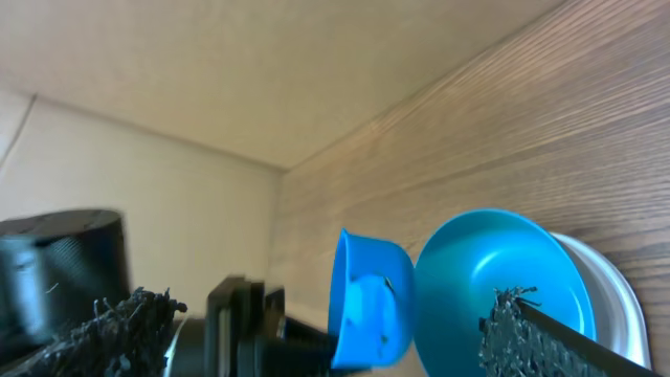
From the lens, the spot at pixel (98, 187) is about 33.0 inches away.
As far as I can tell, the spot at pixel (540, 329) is 2.9 inches from the camera.
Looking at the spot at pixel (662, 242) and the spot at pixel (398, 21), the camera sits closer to the spot at pixel (662, 242).
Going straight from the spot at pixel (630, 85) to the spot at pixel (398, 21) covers 10.2 inches.
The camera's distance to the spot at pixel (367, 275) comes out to 7.9 inches.
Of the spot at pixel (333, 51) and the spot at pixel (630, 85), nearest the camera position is the spot at pixel (630, 85).
